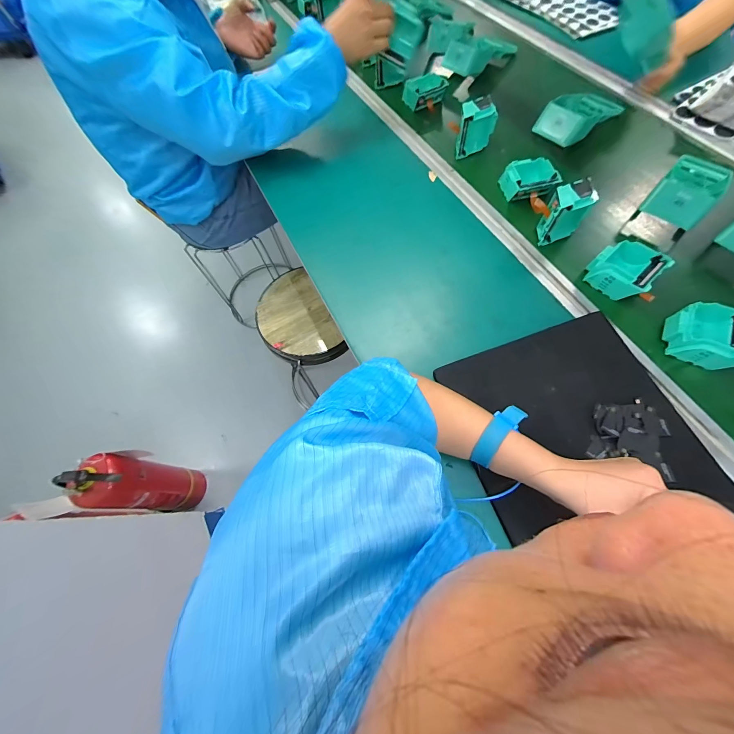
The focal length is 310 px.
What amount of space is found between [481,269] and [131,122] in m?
0.750

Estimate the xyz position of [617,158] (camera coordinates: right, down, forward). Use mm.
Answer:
(489, -408, 606)

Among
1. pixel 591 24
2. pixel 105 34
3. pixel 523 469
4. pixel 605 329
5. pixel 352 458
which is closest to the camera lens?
pixel 352 458

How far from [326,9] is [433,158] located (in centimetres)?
62.6

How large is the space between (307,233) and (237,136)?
21.3cm

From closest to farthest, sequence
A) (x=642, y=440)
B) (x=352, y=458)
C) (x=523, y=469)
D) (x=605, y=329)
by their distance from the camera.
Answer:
(x=352, y=458), (x=523, y=469), (x=642, y=440), (x=605, y=329)

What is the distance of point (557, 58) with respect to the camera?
705 mm

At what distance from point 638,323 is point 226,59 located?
0.982 m

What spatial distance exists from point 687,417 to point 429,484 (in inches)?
14.56

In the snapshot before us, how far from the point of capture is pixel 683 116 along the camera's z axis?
58.5cm

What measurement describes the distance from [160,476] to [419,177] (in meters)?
1.038

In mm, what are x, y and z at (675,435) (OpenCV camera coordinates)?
(360, 80, 362)

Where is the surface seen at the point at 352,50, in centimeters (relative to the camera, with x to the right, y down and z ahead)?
(-2.6, -54.1, 53.1)

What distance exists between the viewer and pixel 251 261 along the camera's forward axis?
1.514 metres

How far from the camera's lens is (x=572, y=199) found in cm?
44.5

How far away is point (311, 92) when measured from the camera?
538 mm

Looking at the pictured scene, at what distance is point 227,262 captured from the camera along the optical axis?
4.327 ft

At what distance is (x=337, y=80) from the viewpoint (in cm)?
54.7

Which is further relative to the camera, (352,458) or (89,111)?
(89,111)

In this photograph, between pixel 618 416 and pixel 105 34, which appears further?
pixel 105 34

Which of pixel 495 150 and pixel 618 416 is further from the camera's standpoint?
pixel 495 150

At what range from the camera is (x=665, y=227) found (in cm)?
48.8

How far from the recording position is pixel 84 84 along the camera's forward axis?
1.829ft
